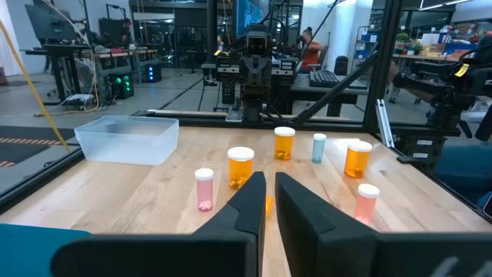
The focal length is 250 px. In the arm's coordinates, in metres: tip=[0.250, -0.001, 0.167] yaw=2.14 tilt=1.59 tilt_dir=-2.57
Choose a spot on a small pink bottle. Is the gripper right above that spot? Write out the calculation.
Small pink bottle: at (204, 174)
Where the gripper would land: below the picture
Error right in the picture: about -0.071 m
Error up in the picture: about 0.226 m
Picture right, in the arm's axes = (cos(yaw), sin(yaw)) = (cos(2.14), sin(2.14)) = (-0.539, 0.842)
Picture up, in the arm's axes = (-sin(yaw), cos(yaw)) = (-0.842, -0.539)
Move = error right * picture right + error up * picture up = -0.071 * (-0.539, 0.842) + 0.226 * (-0.842, -0.539) = (-0.152, -0.182) m
Goal = tip + move = (0.250, -0.001) + (-0.152, -0.182) = (0.098, -0.183) m
Distance to move = sqrt((-0.152)^2 + (-0.182)^2) = 0.237 m
Lined up (within 0.02 m)? 0.237 >= 0.02, so no
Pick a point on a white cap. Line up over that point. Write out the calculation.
White cap: at (241, 154)
Where the gripper would land: below the picture
Error right in the picture: about -0.019 m
Error up in the picture: about 0.293 m
Picture right, in the arm's axes = (cos(yaw), sin(yaw)) = (cos(2.14), sin(2.14)) = (-0.539, 0.842)
Picture up, in the arm's axes = (-sin(yaw), cos(yaw)) = (-0.842, -0.539)
Move = error right * picture right + error up * picture up = -0.019 * (-0.539, 0.842) + 0.293 * (-0.842, -0.539) = (-0.236, -0.174) m
Goal = tip + move = (0.250, -0.001) + (-0.236, -0.174) = (0.014, -0.175) m
Distance to move = sqrt((-0.236)^2 + (-0.174)^2) = 0.293 m
Already lined up (within 0.02 m)? 0.293 >= 0.02, so no
